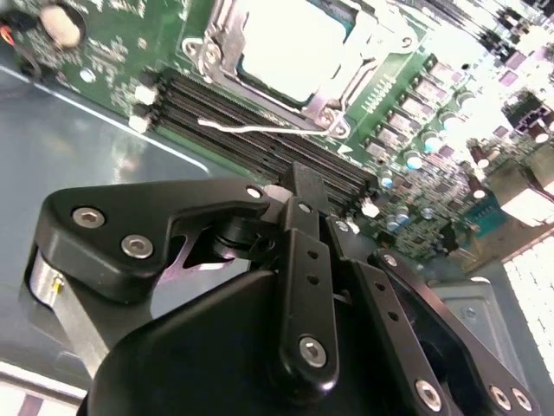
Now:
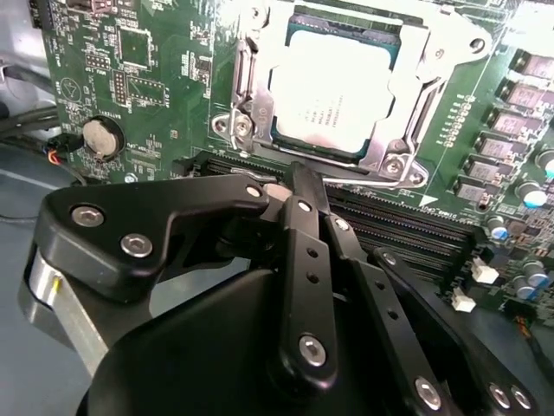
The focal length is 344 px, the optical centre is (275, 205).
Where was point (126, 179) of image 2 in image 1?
[82, 74]
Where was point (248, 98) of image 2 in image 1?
[223, 31]
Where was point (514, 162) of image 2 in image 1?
[408, 134]
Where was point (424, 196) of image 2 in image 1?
[343, 145]
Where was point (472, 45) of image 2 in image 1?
[403, 40]
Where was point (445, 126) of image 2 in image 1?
[370, 96]
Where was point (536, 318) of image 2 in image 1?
[394, 245]
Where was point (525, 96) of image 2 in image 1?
[426, 89]
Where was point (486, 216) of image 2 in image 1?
[381, 168]
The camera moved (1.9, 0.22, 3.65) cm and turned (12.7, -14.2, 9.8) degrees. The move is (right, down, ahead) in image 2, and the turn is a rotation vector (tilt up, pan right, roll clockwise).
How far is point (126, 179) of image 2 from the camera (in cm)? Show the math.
In image 1: (82, 74)
Lens distortion: small
Corrected for the turn = (82, 74) rotated by (-12.7, 14.2, -9.8) degrees = (178, 187)
Disparity in x = 178 - 126 = 52 px
Pixels from centre = 178 - 275 = -97 px
Depth = (focal length · move right - pixels from centre · move ahead) / disparity = (344 · 1.9 - (-97) · 3.65) / 52 = (653.6 - (-354.05)) / 52 = 1007.65 / 52 = 19.4 cm
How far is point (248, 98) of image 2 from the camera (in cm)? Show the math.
In image 1: (223, 31)
Lens distortion: small
Corrected for the turn = (223, 31) rotated by (-12.7, 14.2, -9.8) degrees = (289, 123)
Disparity in x = 289 - 248 = 41 px
Pixels from centre = 289 - 275 = 14 px
Depth = (focal length · move right - pixels from centre · move ahead) / disparity = (344 · 1.9 - 14 · 3.65) / 41 = (653.6 - 51.1) / 41 = 602.5 / 41 = 14.7 cm
